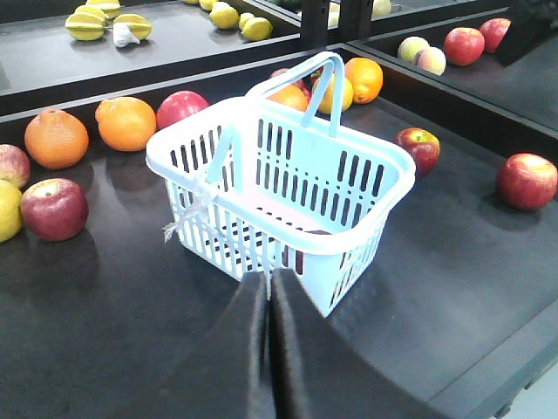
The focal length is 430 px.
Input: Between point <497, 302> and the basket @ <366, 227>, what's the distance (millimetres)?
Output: 236 millimetres
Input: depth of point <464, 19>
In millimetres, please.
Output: 1231 millimetres
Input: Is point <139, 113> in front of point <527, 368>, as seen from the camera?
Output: no
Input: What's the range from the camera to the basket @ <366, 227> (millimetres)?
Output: 391 millimetres
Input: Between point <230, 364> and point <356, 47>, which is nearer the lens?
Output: point <230, 364>
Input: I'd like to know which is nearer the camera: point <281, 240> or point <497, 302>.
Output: point <281, 240>
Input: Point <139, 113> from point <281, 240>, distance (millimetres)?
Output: 442 millimetres
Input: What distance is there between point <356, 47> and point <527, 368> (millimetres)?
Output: 799 millimetres
